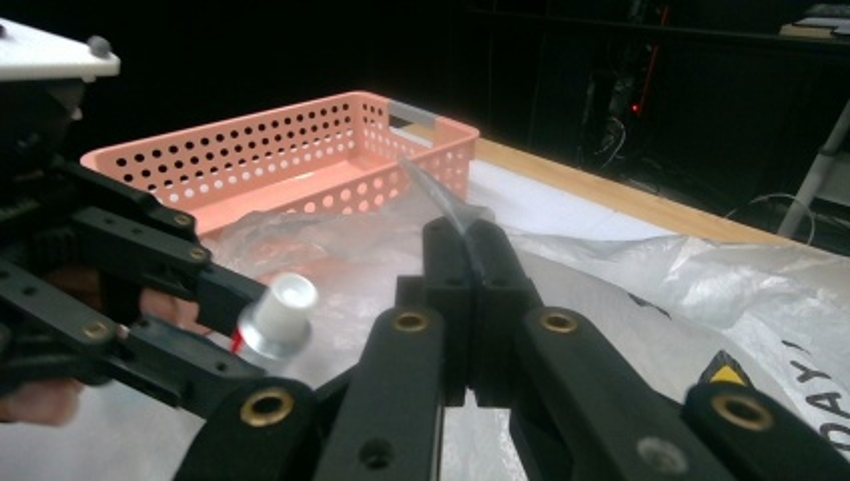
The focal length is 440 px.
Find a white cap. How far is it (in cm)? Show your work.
Position in the image: (279, 309)
Opposite edges: (252, 349), (314, 287)
Apparent size = sqrt((314 - 252)^2 + (349 - 287)^2) = 88 px
Actual size: about 2.6 cm
Depth = focal length * actual size / apparent size = 440 * 2.6 / 88 = 13.0 cm
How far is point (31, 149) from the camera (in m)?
0.15
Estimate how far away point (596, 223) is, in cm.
41.5
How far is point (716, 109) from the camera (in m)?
1.55
